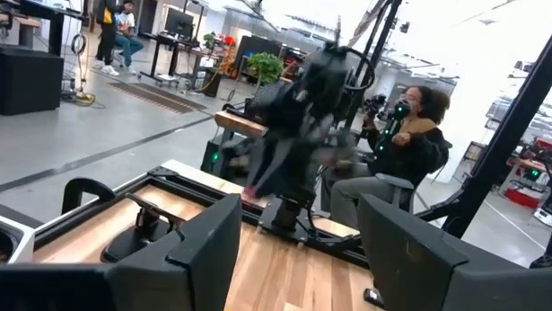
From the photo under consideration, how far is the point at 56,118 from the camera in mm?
3009

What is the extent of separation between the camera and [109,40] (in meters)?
4.59

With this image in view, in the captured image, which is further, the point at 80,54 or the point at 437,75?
the point at 437,75

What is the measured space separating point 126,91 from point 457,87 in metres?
5.38

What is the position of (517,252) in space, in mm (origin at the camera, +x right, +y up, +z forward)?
(2875, -1149, 3388)

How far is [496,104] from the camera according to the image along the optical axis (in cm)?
451.7

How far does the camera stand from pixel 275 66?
1.92 meters

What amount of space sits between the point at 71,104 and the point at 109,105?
47.0 centimetres

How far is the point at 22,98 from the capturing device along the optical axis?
110.43 inches

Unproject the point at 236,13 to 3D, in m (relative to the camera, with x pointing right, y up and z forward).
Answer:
(-0.665, 2.380, 4.898)

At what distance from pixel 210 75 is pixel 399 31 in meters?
3.30

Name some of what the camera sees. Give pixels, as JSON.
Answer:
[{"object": "person", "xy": [411, 143]}]

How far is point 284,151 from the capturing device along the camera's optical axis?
374mm

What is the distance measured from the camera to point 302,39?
4750 millimetres

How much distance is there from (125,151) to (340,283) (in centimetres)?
272.0

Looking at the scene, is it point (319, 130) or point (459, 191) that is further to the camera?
point (459, 191)

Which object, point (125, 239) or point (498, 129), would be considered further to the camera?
point (498, 129)

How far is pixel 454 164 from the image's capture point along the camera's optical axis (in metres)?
4.89
